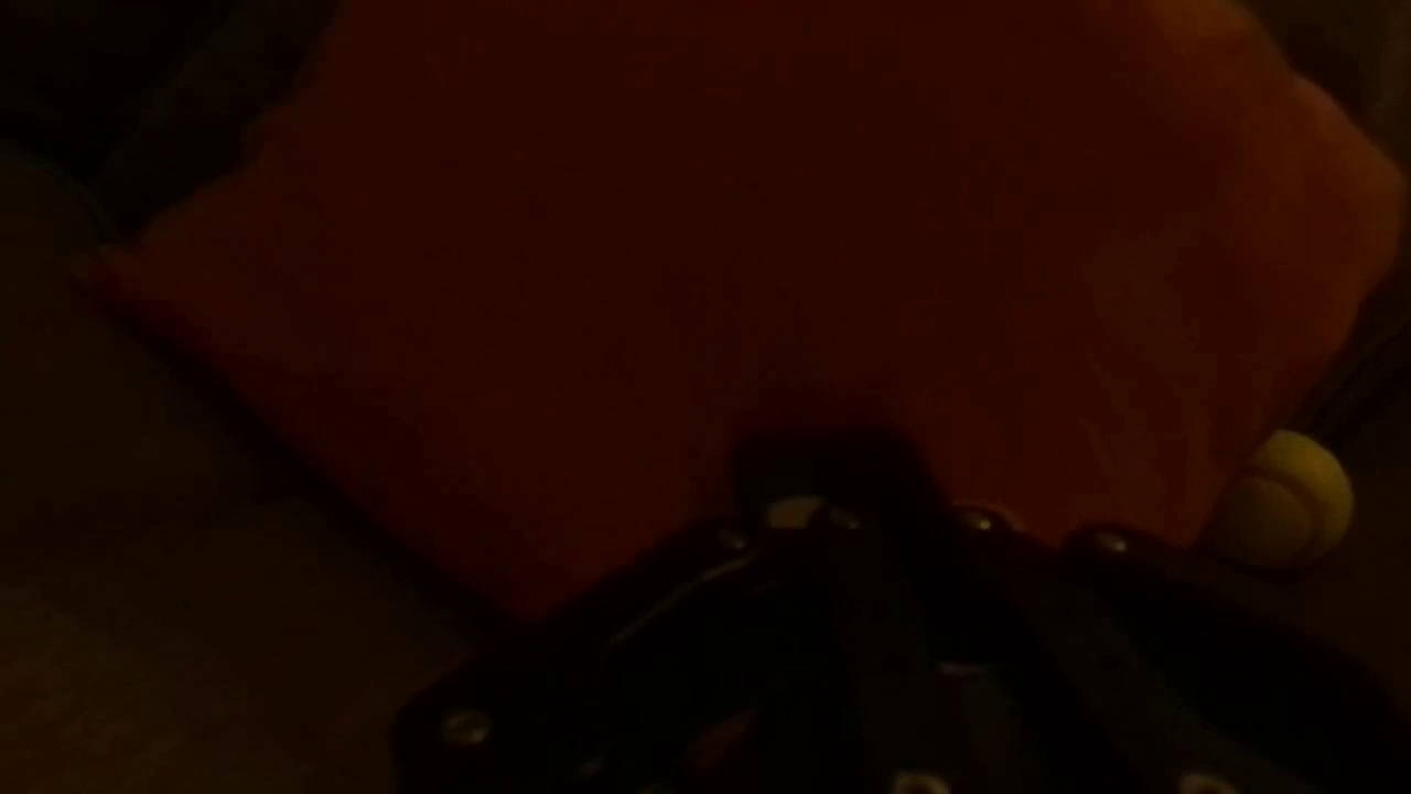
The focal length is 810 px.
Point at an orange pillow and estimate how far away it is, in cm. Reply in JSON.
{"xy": [707, 265], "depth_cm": 27.2}
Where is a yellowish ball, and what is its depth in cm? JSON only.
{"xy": [1284, 502], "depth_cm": 34.6}
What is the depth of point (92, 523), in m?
0.250
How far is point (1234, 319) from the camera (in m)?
0.274
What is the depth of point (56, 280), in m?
0.321
